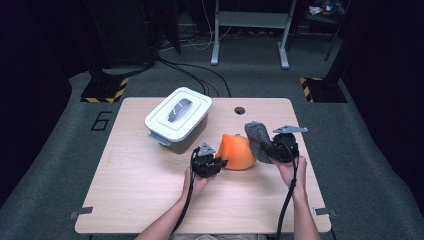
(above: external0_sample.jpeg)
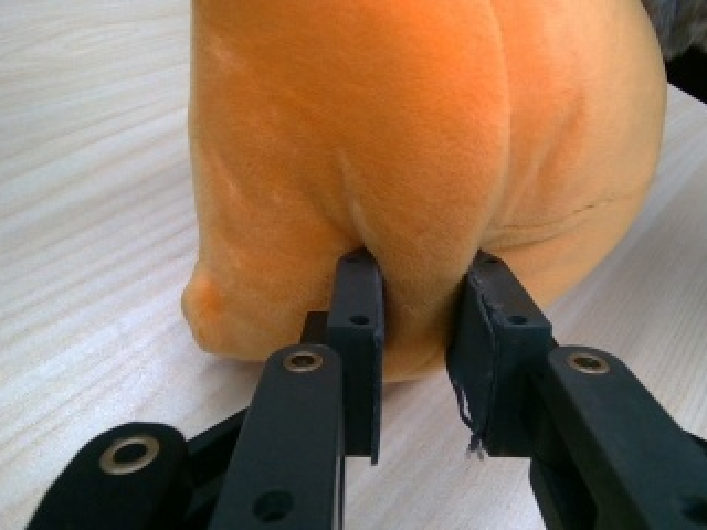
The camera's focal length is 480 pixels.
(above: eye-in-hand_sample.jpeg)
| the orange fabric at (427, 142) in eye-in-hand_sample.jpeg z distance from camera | 7 cm |
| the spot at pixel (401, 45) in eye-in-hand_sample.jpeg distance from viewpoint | 7 cm |
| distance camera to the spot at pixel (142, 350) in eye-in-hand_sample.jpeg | 14 cm |
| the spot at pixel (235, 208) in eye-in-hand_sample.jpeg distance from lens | 9 cm |
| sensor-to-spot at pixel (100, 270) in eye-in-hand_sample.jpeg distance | 16 cm |
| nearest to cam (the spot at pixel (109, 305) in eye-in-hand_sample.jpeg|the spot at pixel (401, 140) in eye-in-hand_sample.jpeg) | the spot at pixel (401, 140) in eye-in-hand_sample.jpeg |
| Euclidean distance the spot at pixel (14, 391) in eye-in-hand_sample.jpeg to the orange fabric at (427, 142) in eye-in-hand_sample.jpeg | 13 cm |
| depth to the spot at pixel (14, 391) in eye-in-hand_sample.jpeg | 13 cm |
